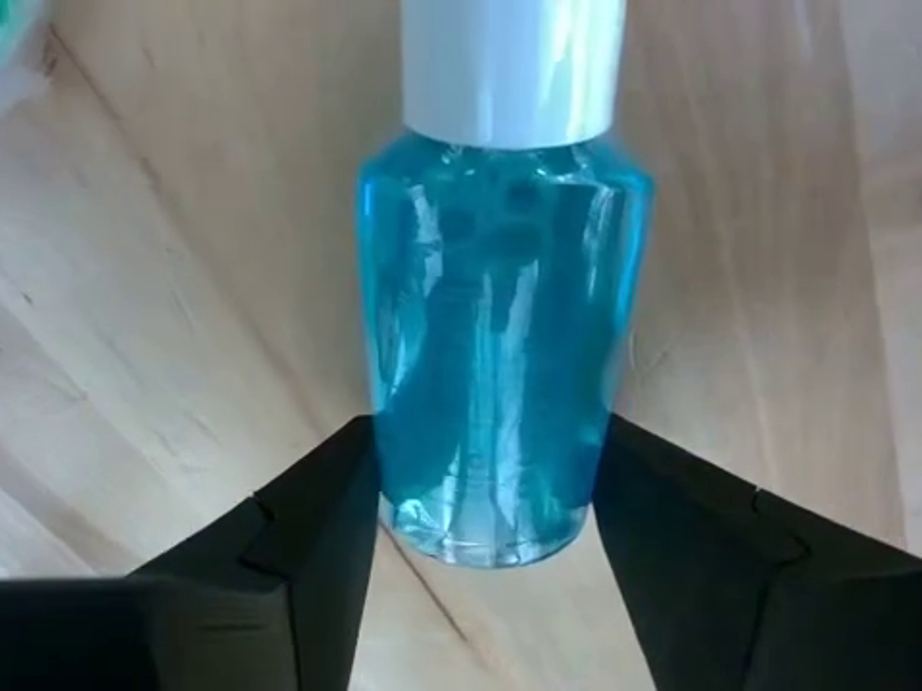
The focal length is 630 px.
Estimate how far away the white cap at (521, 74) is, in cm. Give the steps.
True size: about 2.4 cm
Opposite edges: (404, 74), (617, 74)
Size in the image = 617 - 404 = 213 px
Depth = focal length * true size / size in the image = 630 * 2.4 / 213 = 7.1 cm
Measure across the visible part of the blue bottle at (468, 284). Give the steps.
True size: about 3.6 cm
Opposite edges: (363, 284), (634, 284)
Size in the image = 634 - 363 = 271 px
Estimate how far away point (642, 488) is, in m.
0.09
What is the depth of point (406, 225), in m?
0.08
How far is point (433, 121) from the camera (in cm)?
7.2
